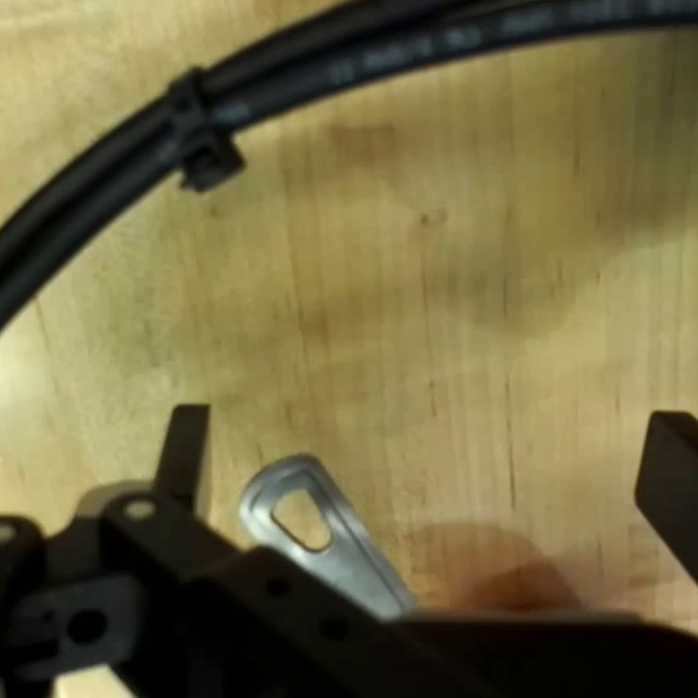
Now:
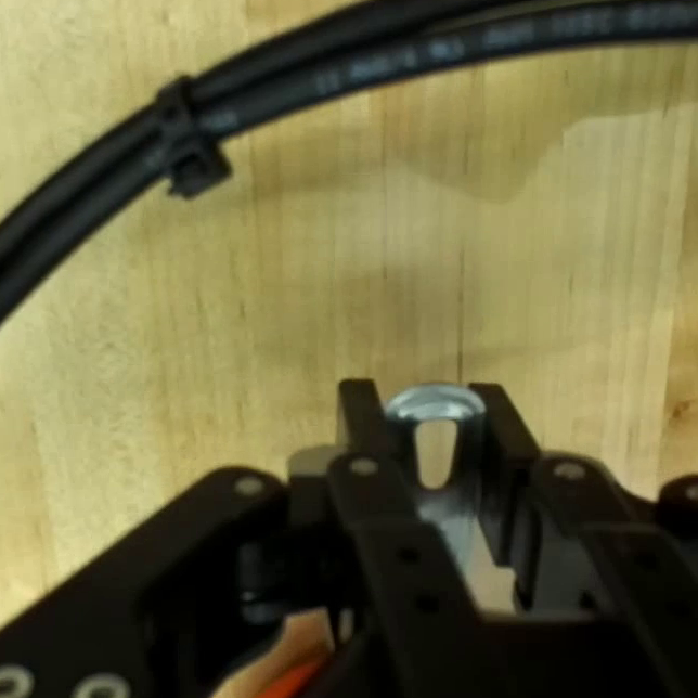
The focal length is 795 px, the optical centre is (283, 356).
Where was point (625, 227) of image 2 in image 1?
[668, 345]
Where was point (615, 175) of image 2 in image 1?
[654, 299]
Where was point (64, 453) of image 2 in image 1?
hidden
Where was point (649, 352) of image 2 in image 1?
out of view
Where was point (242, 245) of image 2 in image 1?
[297, 398]
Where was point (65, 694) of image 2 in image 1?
on the gripper
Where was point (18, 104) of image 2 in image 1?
[85, 297]
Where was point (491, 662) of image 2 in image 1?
on the gripper
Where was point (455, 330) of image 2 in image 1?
[506, 454]
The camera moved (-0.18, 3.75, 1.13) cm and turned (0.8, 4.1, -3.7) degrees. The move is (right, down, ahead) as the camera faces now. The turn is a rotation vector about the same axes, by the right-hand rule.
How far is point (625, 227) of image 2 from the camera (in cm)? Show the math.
In image 1: (668, 345)
Lens distortion: small
With the camera's turn undone = (668, 345) rotated by (-0.8, -4.1, 3.7) degrees = (600, 379)
Disparity in y = 379 - 227 = 152 px
Pixels from centre = 379 - 356 = 23 px
Depth = (focal length · move down - pixels from centre · move ahead) / disparity = (795 · 3.75 - 23 · 1.13) / 152 = (2981.25 - 25.99) / 152 = 2955.26 / 152 = 19.4 cm
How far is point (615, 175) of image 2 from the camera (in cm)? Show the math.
In image 1: (654, 299)
Lens distortion: small
With the camera's turn undone = (654, 299) rotated by (-0.8, -4.1, 3.7) degrees = (589, 333)
Disparity in y = 333 - 175 = 158 px
Pixels from centre = 333 - 356 = -23 px
Depth = (focal length · move down - pixels from centre · move ahead) / disparity = (795 · 3.75 - (-23) · 1.13) / 158 = (2981.25 - (-25.99)) / 158 = 3007.24 / 158 = 19.0 cm
